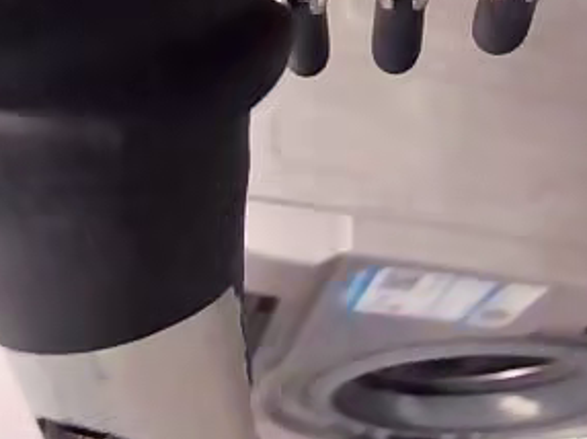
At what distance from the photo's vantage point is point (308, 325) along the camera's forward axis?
0.430 meters

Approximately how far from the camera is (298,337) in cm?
45.0

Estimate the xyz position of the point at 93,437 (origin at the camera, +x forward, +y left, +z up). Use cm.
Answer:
(7.9, 2.4, -2.7)

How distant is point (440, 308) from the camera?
0.415 metres

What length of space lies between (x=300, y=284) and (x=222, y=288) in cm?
31.1

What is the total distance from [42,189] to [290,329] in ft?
1.268

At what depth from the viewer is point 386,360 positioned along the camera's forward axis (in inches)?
19.47

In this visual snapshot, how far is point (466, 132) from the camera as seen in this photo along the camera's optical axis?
0.449 metres

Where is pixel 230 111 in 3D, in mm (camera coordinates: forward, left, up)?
(66, 7, 11)

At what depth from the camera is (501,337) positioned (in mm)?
449

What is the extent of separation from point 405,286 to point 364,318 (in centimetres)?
4.4

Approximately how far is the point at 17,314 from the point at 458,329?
405 mm

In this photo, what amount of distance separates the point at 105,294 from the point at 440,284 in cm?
34.9

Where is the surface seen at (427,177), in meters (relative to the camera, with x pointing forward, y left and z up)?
(0.425, -0.094, 0.029)

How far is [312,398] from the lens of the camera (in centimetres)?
59.2

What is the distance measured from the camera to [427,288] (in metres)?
0.399

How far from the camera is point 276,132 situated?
1.387 ft

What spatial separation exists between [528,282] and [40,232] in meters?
0.382
